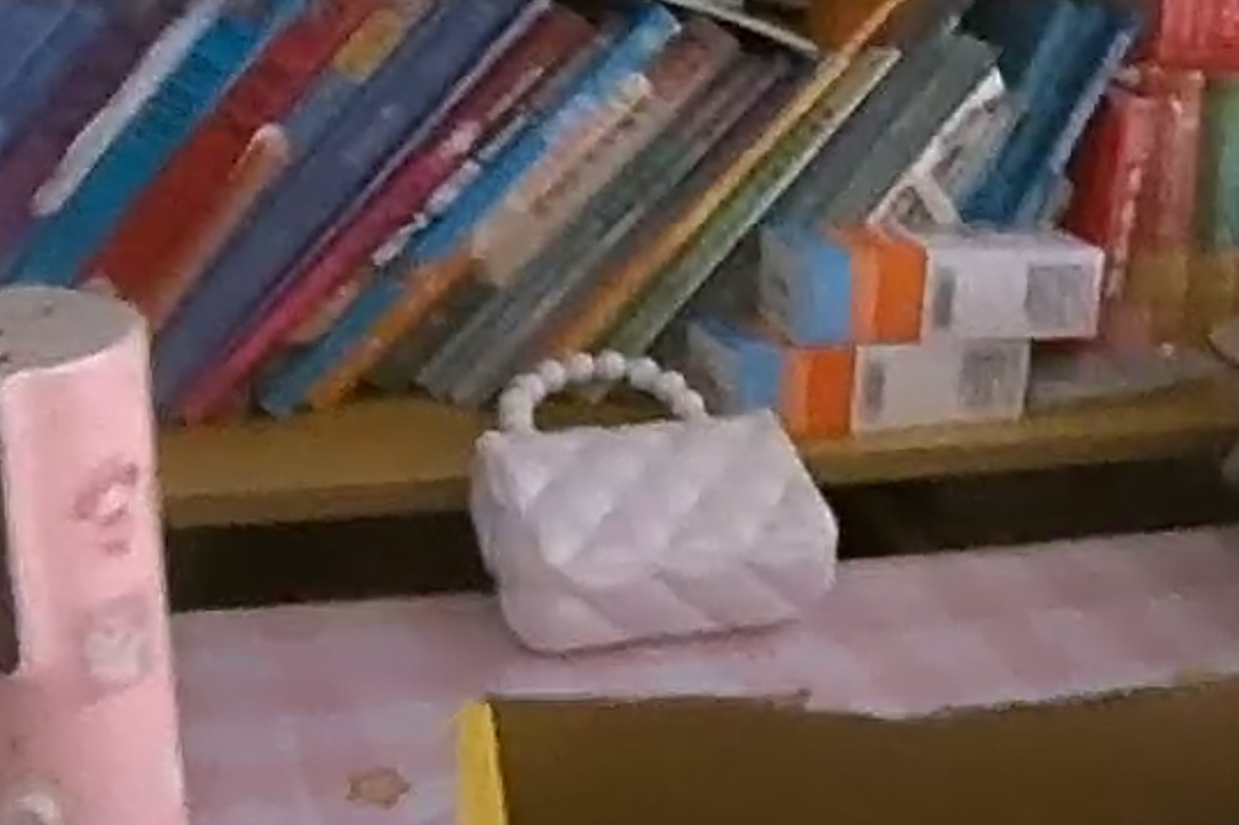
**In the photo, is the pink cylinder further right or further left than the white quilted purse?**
left

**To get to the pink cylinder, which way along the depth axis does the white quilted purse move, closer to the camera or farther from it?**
closer

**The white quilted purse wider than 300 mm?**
no

